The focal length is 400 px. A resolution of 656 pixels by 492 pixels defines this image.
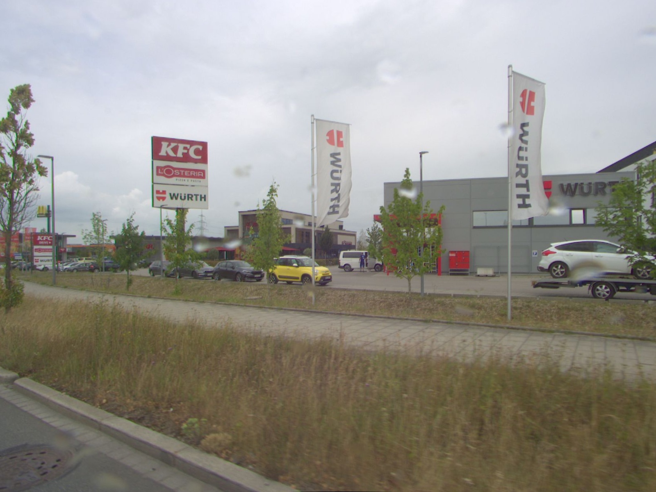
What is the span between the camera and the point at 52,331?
24.0ft

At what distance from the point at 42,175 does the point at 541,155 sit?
44.5ft

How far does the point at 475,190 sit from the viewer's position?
2844cm

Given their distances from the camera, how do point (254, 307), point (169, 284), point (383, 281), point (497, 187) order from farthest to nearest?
1. point (169, 284)
2. point (497, 187)
3. point (383, 281)
4. point (254, 307)

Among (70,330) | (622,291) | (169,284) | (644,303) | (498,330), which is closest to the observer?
(498,330)

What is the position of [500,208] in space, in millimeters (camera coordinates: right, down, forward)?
(12165, -2512, 27965)

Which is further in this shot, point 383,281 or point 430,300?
point 383,281

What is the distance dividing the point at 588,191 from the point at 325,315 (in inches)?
986

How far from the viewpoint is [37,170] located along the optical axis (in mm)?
10470

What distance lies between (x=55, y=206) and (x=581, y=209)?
33.0 meters

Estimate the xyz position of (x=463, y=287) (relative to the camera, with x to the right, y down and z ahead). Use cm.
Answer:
(701, 207, 2051)

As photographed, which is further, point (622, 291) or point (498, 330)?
point (622, 291)

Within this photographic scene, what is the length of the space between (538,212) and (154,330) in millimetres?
10156

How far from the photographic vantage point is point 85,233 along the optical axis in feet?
106

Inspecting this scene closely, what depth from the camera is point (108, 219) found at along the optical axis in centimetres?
3348

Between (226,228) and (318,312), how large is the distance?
227 feet

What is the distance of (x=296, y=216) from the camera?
254ft

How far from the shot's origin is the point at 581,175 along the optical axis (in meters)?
26.6

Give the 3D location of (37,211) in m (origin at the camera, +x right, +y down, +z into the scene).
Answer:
(-7.41, -0.84, 10.55)

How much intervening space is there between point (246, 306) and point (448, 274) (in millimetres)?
20881

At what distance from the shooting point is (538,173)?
11.6 metres

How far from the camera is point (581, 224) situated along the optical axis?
87.5ft

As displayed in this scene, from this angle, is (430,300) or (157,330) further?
(430,300)
